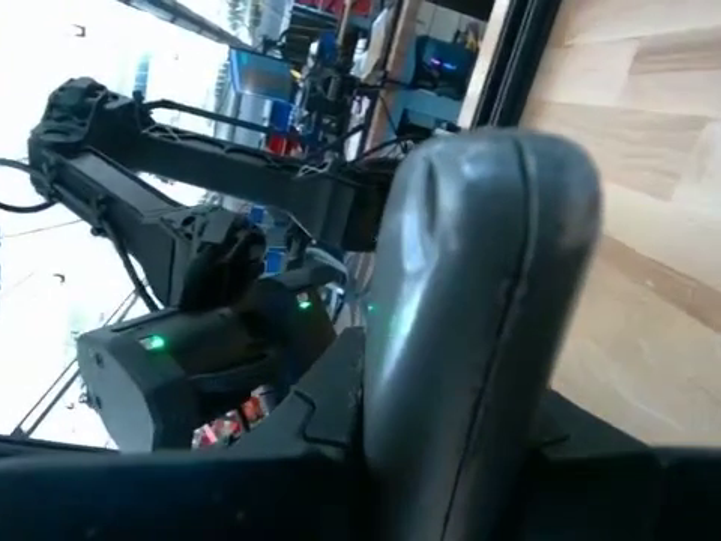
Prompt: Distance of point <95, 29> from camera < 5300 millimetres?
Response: yes

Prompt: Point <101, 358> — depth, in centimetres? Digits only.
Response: 23.1

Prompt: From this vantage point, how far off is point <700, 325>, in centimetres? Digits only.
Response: 21.4

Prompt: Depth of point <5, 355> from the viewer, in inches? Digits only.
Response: 127.8

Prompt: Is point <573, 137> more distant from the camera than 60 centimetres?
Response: no

